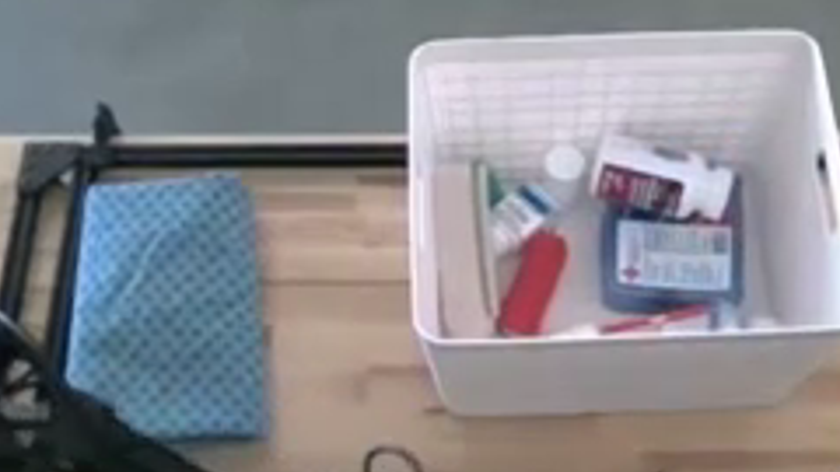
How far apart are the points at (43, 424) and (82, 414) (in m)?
0.023
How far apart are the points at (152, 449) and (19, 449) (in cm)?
8.4
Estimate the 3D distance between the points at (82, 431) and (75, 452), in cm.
1.3
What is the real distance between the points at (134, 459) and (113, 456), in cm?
1.5
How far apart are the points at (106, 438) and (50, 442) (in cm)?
3.6
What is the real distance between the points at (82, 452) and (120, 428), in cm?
3.1
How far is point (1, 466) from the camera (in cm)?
69.4
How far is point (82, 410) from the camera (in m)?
0.688
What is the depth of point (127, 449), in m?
0.711
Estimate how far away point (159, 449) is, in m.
0.728
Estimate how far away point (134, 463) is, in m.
0.714
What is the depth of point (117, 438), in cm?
70.5
